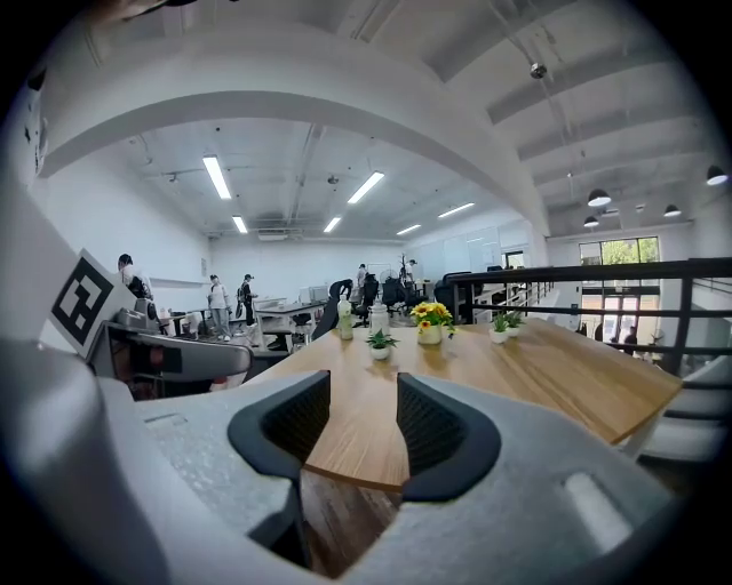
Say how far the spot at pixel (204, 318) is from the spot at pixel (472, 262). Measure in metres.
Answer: 7.693 m
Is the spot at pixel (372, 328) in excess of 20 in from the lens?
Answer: yes
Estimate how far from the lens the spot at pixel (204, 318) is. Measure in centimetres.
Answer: 359.6 cm
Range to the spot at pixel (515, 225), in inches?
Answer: 148.0 in
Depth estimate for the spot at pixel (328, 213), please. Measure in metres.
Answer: 5.141 m
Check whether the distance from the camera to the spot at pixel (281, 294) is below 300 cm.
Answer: no
